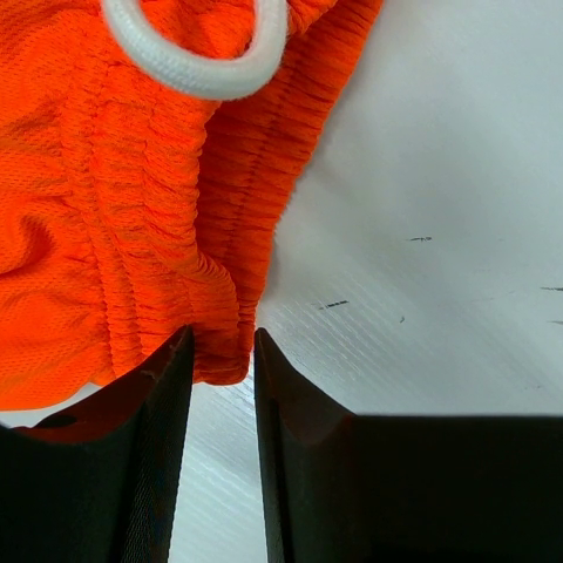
Q1. From the wrist camera, does the fabric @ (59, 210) show up left or right of the gripper? Answer in a sentence.
A1. Compared with the jaws, the fabric is off to the left.

Q2. Is the gripper going to be short of the fabric even after moving 0.45 inches in the direction it points?
A2. Yes

